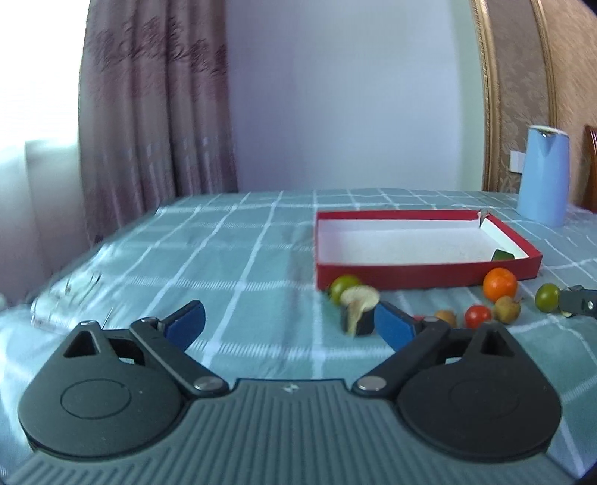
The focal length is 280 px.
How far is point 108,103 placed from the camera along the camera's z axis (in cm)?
72.5

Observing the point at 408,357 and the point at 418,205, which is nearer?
the point at 408,357

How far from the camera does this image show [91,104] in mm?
626

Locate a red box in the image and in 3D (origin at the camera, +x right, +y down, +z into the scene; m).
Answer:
[425, 270], at (0.144, 0.036, 0.273)

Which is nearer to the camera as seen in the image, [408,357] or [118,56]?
[408,357]

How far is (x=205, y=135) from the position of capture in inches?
48.37

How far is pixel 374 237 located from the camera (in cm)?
42.6

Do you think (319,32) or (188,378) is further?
(319,32)

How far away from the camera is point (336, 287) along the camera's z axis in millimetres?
262

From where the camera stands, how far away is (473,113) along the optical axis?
3.120 ft

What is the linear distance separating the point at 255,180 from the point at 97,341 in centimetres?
139.6

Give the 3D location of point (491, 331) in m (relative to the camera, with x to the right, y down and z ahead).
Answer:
(0.073, 0.034, 0.077)

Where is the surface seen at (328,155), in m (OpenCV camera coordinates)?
(0.173, -0.380, 1.260)

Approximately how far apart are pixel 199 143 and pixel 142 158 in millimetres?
419

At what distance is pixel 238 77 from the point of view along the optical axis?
1.245 meters

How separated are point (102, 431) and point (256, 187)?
143.5cm

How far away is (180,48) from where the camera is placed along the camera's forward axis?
2.834 feet

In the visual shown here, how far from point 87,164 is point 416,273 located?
2.831 feet
